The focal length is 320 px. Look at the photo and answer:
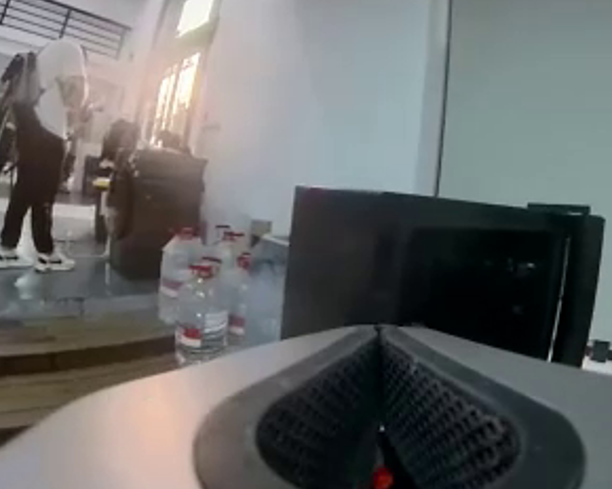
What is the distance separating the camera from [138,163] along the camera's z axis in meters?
2.056

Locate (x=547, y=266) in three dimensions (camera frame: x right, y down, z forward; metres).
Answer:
(0.411, 0.058, 0.463)

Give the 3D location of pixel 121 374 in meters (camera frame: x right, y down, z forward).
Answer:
(-0.882, 0.636, 1.485)

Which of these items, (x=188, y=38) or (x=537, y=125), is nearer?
(x=537, y=125)

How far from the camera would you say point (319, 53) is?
6.307ft

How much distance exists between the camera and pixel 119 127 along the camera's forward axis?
15.769ft

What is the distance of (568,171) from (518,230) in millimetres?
1196

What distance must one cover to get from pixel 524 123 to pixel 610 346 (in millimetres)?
1193

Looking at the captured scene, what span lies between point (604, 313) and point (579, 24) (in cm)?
147.6

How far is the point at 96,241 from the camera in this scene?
114.89 inches

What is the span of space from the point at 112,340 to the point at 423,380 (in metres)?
1.850

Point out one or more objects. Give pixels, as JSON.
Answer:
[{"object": "fridge", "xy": [421, 260]}]

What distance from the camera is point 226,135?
2.721 m

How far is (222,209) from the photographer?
277.1 cm

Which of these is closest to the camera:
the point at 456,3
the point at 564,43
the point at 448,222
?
the point at 448,222

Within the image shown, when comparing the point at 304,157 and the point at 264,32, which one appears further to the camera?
the point at 264,32

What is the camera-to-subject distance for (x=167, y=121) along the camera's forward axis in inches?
176.06

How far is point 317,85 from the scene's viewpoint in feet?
6.364
